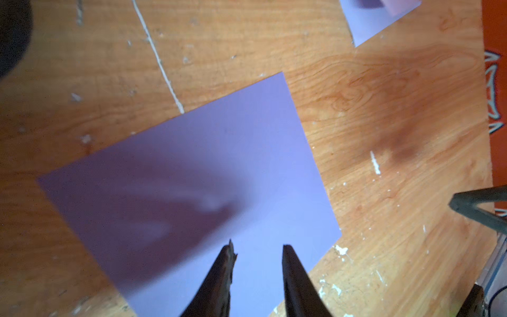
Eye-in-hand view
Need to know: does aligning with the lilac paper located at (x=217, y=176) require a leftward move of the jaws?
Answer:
yes
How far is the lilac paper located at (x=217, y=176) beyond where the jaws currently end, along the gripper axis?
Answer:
0.034 m
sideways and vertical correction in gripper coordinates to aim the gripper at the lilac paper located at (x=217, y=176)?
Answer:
left by 0.025 m, up by 0.024 m
